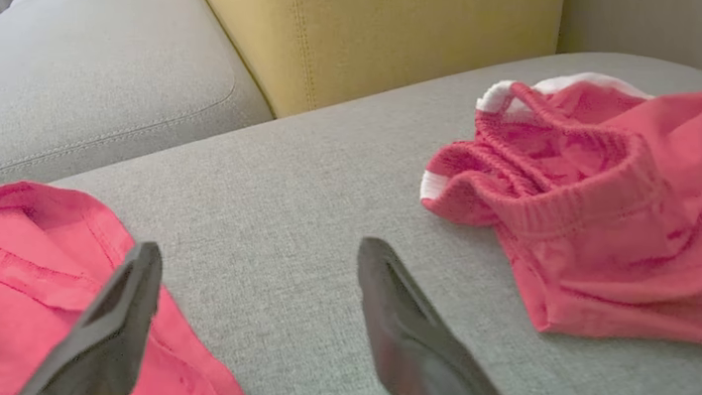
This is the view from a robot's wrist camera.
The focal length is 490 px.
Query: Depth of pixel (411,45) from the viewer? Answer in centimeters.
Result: Approx. 49.9 centimeters.
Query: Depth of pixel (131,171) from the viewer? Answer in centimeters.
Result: Approx. 33.8 centimeters.
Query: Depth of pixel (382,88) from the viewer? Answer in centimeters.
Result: Approx. 51.5 centimeters.
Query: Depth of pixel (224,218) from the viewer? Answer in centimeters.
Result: Approx. 26.3 centimeters.
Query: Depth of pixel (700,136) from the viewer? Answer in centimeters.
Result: Approx. 21.4 centimeters.
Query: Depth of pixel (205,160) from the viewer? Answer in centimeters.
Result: Approx. 33.5 centimeters.
